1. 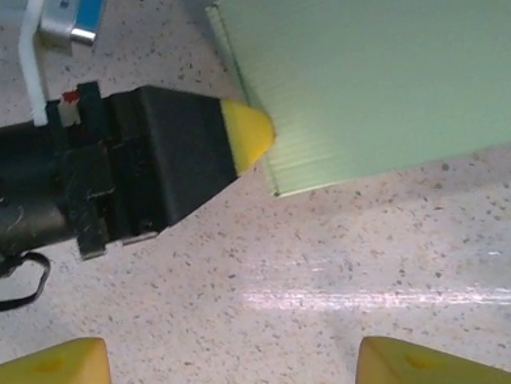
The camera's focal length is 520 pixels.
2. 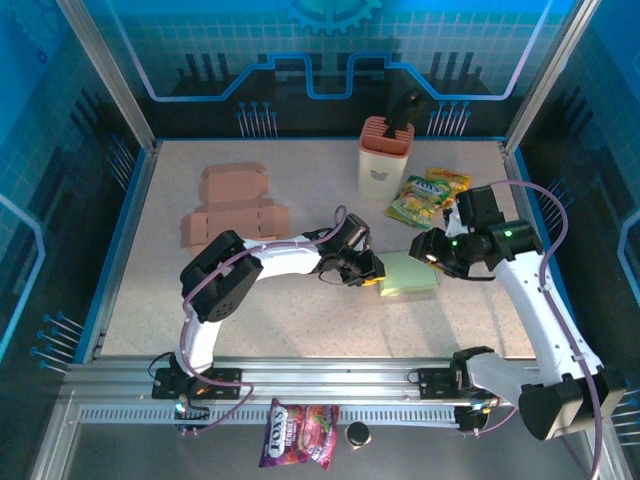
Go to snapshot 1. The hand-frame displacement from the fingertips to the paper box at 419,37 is 77 mm to the right, 30 mm up and 143 mm forward.
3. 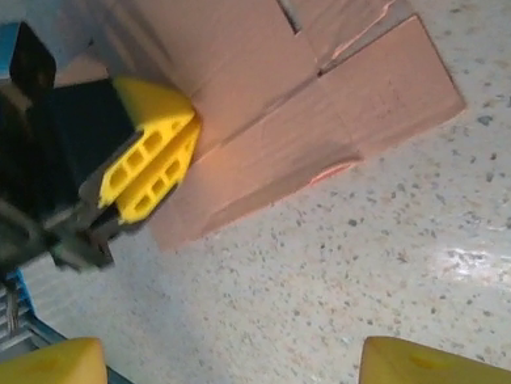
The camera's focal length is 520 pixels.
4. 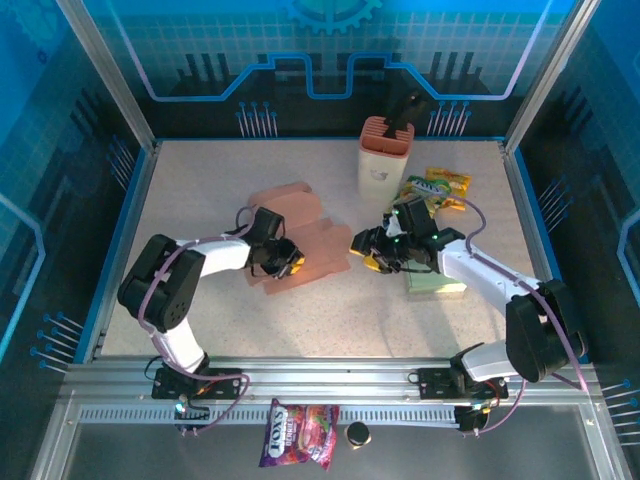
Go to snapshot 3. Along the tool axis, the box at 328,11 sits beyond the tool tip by 126 mm.
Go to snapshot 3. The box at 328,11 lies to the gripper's right.
